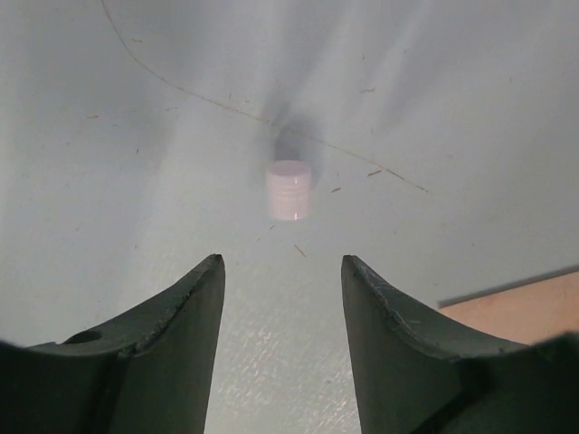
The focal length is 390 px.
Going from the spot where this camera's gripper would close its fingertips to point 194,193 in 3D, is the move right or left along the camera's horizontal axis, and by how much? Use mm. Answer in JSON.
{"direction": "left", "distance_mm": 43}

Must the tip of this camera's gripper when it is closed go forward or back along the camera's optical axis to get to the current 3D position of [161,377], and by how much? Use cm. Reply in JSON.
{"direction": "back", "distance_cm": 7.2}

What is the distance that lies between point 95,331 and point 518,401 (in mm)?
77

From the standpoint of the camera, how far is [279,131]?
0.174 meters

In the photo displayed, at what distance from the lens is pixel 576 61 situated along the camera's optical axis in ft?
0.528

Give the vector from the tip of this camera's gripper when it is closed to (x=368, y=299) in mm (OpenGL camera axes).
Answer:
(24, -3, 46)

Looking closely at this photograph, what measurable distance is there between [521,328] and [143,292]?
22.2cm

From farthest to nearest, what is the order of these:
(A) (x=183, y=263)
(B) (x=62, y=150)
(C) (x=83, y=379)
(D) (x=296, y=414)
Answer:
(D) (x=296, y=414)
(A) (x=183, y=263)
(B) (x=62, y=150)
(C) (x=83, y=379)

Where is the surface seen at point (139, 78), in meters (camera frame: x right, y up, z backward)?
(-0.063, 0.059, -0.163)

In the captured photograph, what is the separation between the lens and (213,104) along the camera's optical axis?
168 mm

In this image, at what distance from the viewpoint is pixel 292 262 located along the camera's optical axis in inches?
8.20

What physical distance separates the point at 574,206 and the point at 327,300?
134 mm

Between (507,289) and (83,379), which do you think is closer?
(83,379)

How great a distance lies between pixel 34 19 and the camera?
0.152m

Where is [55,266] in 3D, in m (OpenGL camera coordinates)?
(-0.127, -0.027, -0.209)

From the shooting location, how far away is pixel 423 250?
205mm

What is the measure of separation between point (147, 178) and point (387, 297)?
0.131m

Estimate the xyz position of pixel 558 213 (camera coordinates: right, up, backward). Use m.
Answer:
(0.135, 0.002, -0.195)

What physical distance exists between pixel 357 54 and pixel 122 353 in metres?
0.142

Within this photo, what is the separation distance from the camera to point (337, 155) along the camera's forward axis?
0.180 m

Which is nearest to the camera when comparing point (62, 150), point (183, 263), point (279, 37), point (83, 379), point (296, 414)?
point (83, 379)

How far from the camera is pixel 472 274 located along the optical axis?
213 millimetres

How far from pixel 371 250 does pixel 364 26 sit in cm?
10.7

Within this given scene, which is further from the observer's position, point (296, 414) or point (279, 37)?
point (296, 414)

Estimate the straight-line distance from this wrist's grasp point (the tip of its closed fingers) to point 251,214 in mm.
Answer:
52

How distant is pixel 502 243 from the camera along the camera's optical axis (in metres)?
0.203

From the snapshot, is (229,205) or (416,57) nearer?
(416,57)
